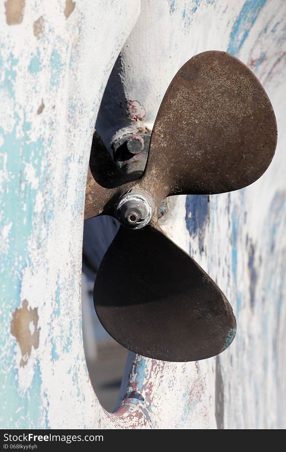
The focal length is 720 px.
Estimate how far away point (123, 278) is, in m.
1.10
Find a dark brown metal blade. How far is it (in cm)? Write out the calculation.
Pixel: (211, 128)
Edges: (184, 192), (241, 62)
Size in pixels = √((241 - 184)² + (192 - 62)²) = 142 px
True size ≈ 20.7 cm
Distance from the camera = focal length × true size / size in pixels = 720 × 20.7 / 142 = 105.0 cm
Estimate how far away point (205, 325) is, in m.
1.07
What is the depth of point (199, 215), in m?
1.38
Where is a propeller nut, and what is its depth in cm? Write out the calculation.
Pixel: (135, 209)
Edges: (124, 225), (146, 194)
Size in pixels = √((146 - 124)² + (225 - 194)²) = 38 px
True size ≈ 5.4 cm
Distance from the camera = focal length × true size / size in pixels = 720 × 5.4 / 38 = 102.3 cm
